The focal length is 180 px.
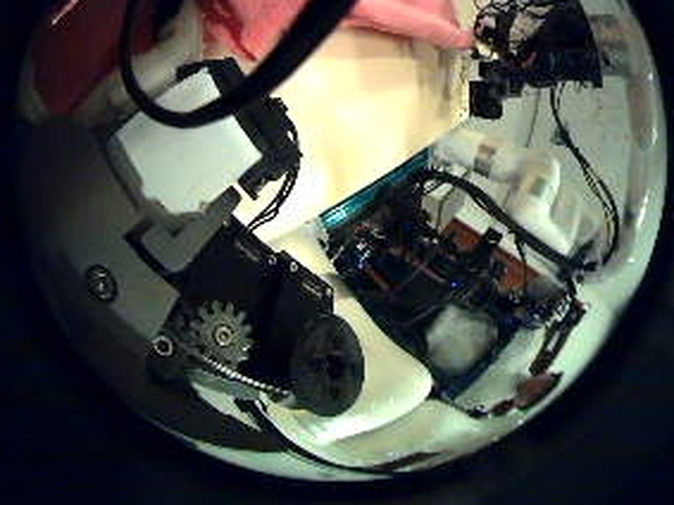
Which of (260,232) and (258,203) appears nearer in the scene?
(258,203)

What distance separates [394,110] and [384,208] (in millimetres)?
232

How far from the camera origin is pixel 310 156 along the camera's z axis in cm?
19.5

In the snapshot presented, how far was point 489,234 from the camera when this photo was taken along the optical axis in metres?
0.260

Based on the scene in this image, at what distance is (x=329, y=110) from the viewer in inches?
6.26

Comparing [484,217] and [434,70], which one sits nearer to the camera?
[434,70]

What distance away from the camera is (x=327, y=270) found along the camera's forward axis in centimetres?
27.1

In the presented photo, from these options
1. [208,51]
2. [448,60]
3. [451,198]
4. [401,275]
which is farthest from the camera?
[451,198]

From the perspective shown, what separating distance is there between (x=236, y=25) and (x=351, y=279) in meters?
0.791

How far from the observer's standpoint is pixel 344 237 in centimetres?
45.6

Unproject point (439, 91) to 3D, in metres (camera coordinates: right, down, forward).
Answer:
(0.203, -0.267, 0.210)

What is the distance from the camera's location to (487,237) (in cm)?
26.2

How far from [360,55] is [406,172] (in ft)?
1.030

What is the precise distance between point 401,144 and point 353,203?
0.161 m

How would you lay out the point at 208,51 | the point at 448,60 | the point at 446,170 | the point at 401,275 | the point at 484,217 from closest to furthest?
1. the point at 208,51
2. the point at 448,60
3. the point at 446,170
4. the point at 401,275
5. the point at 484,217

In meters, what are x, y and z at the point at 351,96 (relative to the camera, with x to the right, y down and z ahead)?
(0.018, -0.176, 0.155)

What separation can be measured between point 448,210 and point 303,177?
4.418ft

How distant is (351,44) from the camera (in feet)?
0.332

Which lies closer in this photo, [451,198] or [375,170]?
[375,170]

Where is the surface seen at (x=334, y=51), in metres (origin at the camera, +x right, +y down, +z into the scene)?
(-0.003, -0.198, 0.103)

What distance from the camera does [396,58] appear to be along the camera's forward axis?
13.3 cm

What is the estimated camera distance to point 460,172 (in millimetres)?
1058

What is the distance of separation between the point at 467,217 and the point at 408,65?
163.0 centimetres
